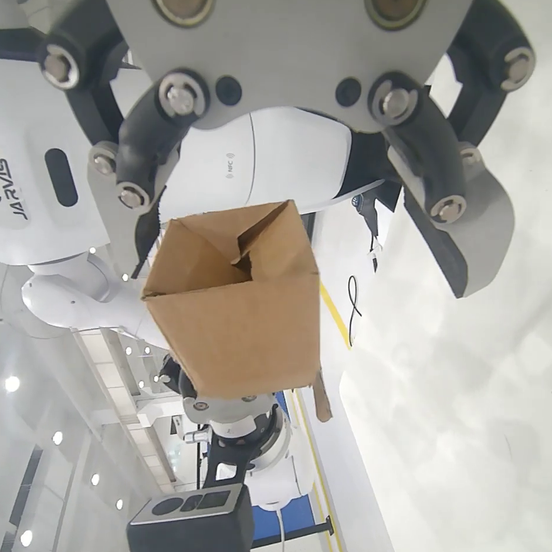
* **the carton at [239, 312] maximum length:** 5 in
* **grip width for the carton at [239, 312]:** 3 in
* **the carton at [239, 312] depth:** 5 in
